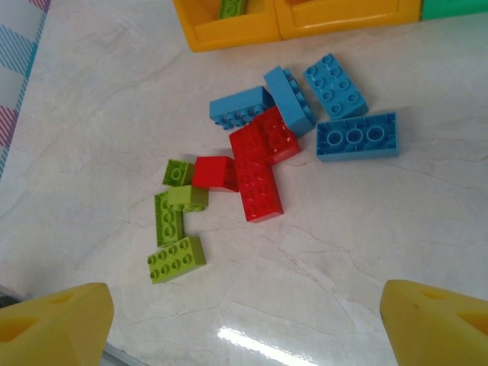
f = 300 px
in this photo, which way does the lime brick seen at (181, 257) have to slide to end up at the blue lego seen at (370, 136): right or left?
right
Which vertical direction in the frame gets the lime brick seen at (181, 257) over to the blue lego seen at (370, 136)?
up
